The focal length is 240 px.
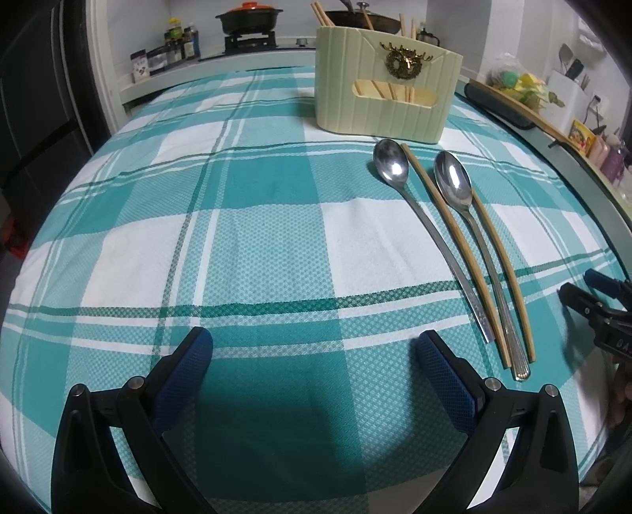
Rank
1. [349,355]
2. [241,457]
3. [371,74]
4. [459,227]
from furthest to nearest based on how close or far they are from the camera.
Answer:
[371,74] > [459,227] > [349,355] > [241,457]

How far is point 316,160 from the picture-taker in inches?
7.95

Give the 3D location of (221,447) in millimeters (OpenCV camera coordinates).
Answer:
(-40, 79, 76)

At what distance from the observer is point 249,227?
0.494ft

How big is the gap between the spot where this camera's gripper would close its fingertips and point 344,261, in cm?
4.0

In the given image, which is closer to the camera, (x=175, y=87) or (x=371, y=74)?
(x=371, y=74)

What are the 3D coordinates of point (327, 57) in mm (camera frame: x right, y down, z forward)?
(13, -200, 177)

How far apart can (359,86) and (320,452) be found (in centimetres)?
28.2

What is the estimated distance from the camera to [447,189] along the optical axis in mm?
174

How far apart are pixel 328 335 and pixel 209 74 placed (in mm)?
717

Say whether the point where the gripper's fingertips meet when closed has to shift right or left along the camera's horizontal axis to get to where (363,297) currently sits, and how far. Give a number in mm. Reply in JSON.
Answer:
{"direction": "right", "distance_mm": 26}

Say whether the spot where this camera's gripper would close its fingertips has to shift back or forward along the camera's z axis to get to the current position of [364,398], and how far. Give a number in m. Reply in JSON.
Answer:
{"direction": "back", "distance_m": 0.037}

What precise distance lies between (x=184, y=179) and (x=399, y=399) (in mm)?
224

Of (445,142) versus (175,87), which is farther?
(175,87)

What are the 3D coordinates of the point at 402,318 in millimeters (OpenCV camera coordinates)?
(45, 29, 117)

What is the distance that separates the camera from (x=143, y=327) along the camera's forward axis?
10.6 centimetres

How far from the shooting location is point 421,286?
12.8cm

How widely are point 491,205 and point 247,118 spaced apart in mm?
298

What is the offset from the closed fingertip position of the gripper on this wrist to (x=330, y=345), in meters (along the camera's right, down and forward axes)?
(0.008, 0.004, -0.022)

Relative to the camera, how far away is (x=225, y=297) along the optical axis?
121 mm

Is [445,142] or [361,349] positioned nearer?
[361,349]

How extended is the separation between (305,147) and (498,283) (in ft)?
0.663

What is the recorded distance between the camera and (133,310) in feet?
0.366

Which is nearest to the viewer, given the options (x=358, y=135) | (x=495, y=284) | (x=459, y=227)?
(x=495, y=284)

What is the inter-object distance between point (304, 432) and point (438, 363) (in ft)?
0.204

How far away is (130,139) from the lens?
0.857 feet

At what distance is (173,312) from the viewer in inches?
4.48
